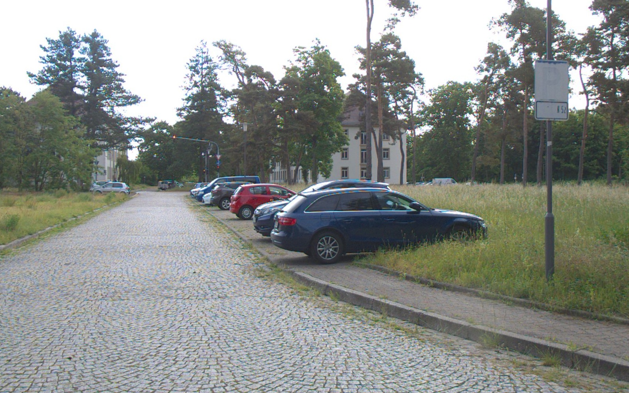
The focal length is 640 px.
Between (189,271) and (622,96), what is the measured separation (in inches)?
970

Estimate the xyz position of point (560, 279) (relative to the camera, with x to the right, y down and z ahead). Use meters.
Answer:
(3.07, 0.99, 8.02)

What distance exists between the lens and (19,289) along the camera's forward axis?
32.4 ft

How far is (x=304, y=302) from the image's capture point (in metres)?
8.90

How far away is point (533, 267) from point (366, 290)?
7.69ft

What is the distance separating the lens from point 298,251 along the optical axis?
1268 centimetres

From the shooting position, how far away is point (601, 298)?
7.44m

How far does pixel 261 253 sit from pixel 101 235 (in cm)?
707

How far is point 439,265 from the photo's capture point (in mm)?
10067

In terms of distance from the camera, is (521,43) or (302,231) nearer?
(302,231)

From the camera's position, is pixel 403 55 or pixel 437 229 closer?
pixel 437 229

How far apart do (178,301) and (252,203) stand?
18.7 m

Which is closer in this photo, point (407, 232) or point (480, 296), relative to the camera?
point (480, 296)

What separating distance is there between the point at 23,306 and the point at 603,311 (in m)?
7.18

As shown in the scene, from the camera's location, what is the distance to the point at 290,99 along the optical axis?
69.3 m

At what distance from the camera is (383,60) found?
72.7 metres

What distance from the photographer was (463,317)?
7469 millimetres

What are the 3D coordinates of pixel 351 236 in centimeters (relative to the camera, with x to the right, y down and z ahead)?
(73, 77, 1277)

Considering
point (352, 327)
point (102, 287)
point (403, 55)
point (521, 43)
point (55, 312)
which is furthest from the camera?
point (403, 55)

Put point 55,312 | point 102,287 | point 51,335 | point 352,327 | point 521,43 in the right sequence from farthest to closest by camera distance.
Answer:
point 521,43, point 102,287, point 55,312, point 352,327, point 51,335

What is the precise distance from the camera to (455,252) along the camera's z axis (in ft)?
34.4

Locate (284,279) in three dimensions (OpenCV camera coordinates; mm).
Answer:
(-515, 1353, 10881)

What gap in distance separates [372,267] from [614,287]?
4758 mm
